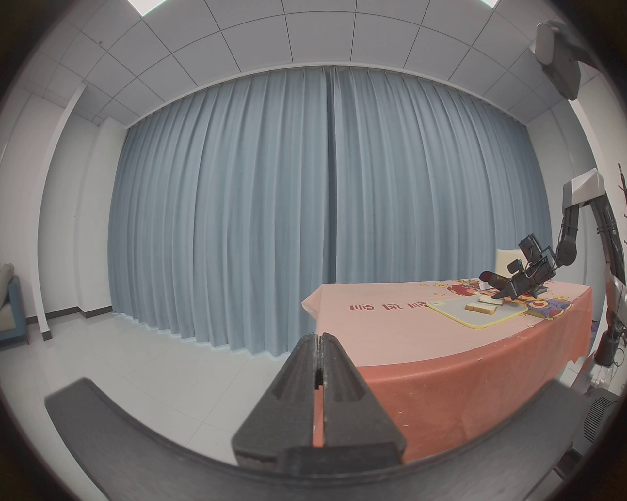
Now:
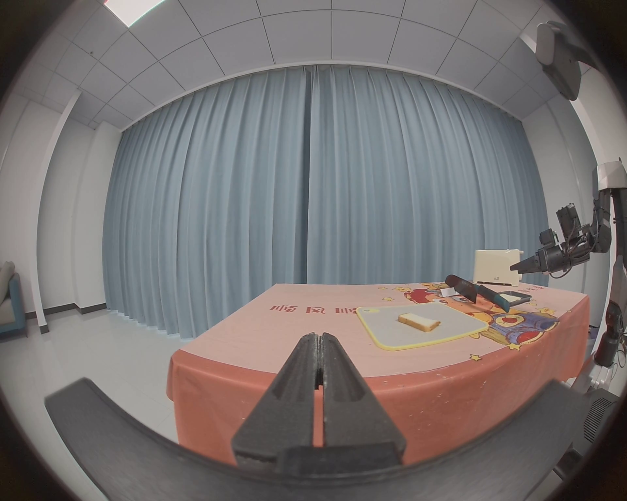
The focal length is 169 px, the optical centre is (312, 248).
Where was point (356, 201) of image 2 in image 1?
[381, 203]
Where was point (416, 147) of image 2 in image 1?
[434, 151]
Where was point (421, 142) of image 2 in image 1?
[438, 147]
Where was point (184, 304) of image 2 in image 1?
[202, 307]
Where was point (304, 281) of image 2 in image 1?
[334, 280]
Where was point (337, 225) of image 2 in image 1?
[365, 226]
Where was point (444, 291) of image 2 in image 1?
[481, 285]
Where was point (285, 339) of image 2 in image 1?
[400, 333]
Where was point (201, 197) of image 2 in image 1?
[220, 196]
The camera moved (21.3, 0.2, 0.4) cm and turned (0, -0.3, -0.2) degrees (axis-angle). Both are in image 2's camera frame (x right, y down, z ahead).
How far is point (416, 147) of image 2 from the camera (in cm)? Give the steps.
Match in image 1: (434, 151)
Lens distortion: too large to triangulate
Depth ≈ 117.5 cm
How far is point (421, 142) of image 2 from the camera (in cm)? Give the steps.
Match in image 1: (438, 147)
Lens distortion: too large to triangulate
Depth ≈ 116.9 cm
